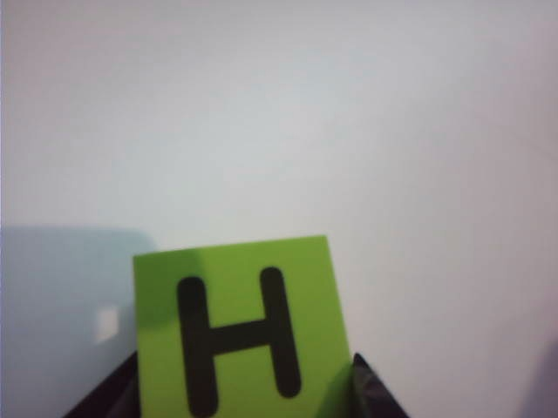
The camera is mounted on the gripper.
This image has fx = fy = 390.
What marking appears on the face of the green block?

A black capital letter H.

i need the depth for the lime green letter block @ 241,330
(Unit: inches)

4 in

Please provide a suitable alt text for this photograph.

A close-up view of a green letter block held by a dark gripper against a plain, pale background.

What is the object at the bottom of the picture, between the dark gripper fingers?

It is a lime green block with a letter on it.

